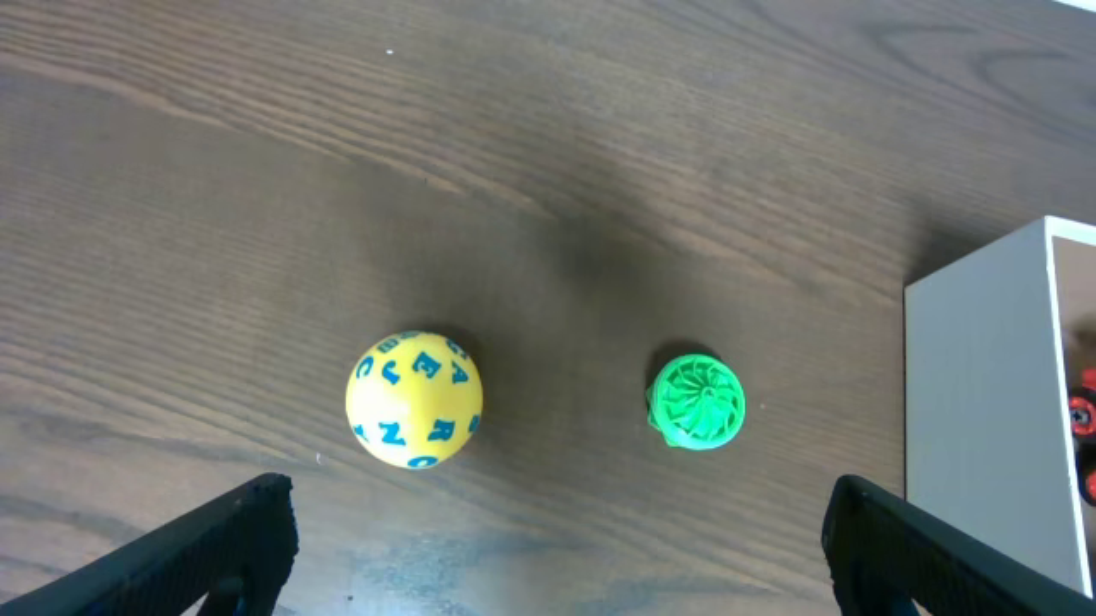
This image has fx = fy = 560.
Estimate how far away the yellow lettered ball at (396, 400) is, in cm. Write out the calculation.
Real size ≈ 6.2 cm
Edges: (346, 400), (482, 400)
Apparent size = 482 − 346 = 136 px
Distance = focal length × real size / apparent size = 560 × 6.2 / 136 = 25.5 cm
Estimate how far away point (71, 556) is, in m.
0.266
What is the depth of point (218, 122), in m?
0.353
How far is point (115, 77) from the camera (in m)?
0.356
